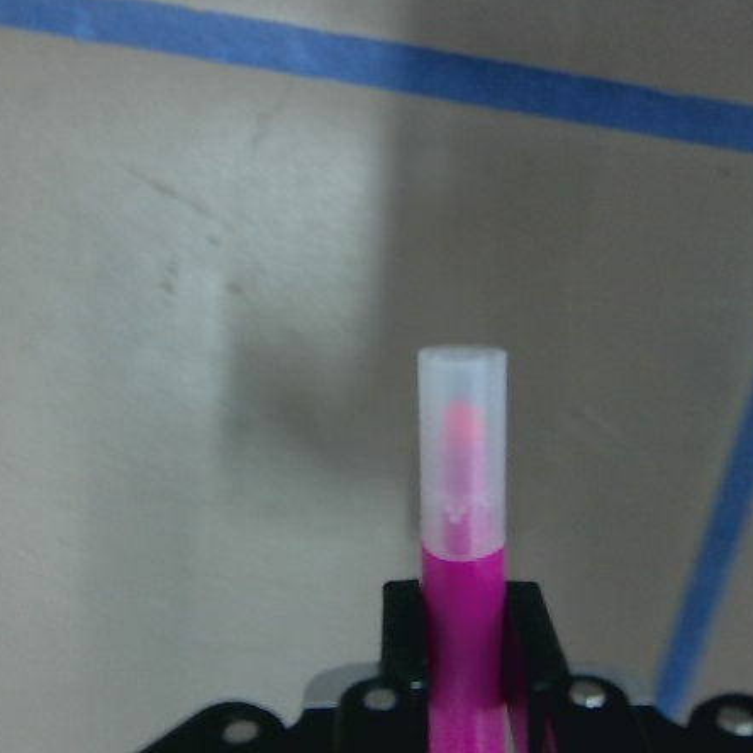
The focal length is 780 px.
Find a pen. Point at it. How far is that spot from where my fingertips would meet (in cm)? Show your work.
Where the fingertips would meet: at (460, 630), depth ≈ 16.0 cm
Pen: at (460, 379), depth ≈ 14.2 cm
Forward = object depth − fingertip depth = 14.2 − 16.0 = -1.8 cm
Right of the fingertips ≈ -0.1 cm
Down from the fingertips ≈ -5.2 cm
Distance = √(forward² + right² + down²) = √((-1.8)² + (-0.1)² + (-5.2)²) = 5.5 cm
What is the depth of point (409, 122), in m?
0.183
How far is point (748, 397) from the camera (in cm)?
20.2
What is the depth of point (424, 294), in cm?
19.5
